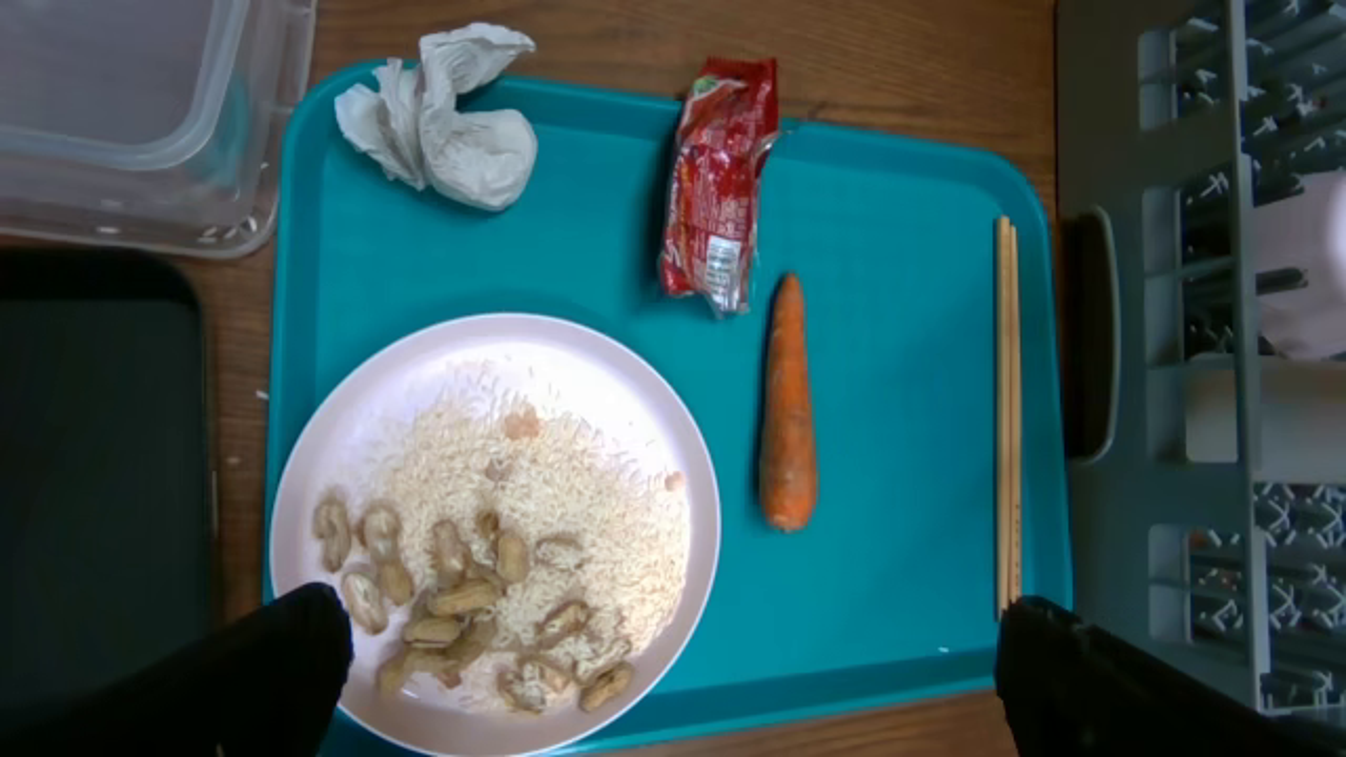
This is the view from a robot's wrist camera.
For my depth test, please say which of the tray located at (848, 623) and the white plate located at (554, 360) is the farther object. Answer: the tray
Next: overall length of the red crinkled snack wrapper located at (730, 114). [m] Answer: 0.116 meters
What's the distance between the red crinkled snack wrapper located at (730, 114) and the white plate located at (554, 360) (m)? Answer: 0.149 meters
